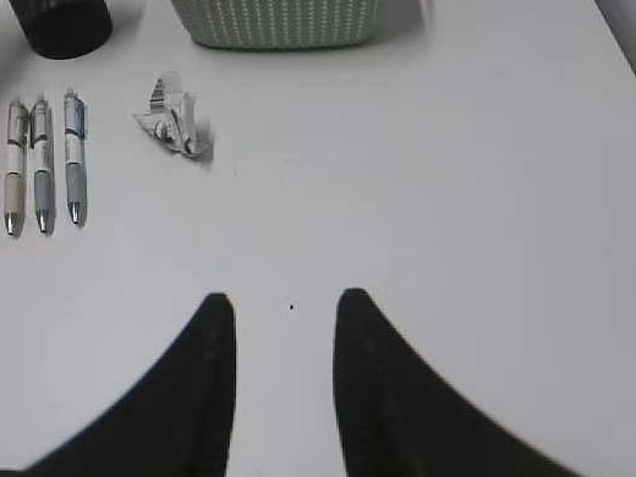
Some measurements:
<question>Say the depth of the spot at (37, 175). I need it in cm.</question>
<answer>That's 42.8 cm.</answer>
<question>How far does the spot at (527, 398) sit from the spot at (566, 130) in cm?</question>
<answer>Estimated: 21.2 cm.</answer>
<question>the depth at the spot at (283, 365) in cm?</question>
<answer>It's roughly 35.0 cm from the lens.</answer>
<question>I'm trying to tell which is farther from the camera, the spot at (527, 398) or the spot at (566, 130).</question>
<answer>My answer is the spot at (566, 130).</answer>
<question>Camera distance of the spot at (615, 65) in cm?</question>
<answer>I'd estimate 49.0 cm.</answer>
